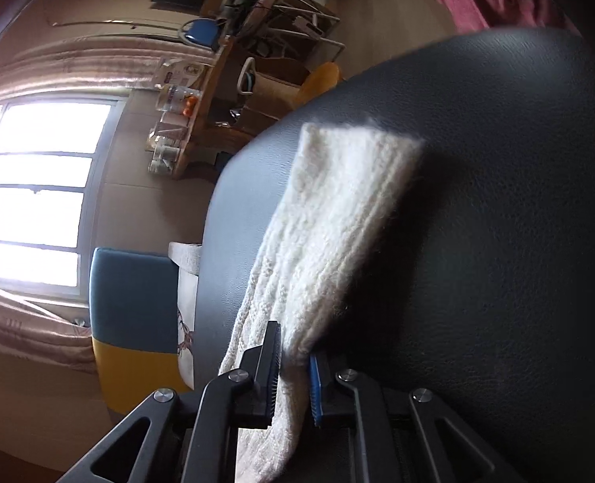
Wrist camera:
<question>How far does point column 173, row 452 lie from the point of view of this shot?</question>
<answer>4.3 centimeters.</answer>
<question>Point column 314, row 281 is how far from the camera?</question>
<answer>11.4 centimeters.</answer>
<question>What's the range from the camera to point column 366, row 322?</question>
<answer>10.6 centimeters.</answer>
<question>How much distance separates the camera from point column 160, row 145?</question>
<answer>85.1 centimeters.</answer>
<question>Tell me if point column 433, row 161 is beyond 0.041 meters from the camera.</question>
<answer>Yes.</answer>
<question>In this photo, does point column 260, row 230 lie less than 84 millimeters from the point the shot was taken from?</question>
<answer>No.</answer>
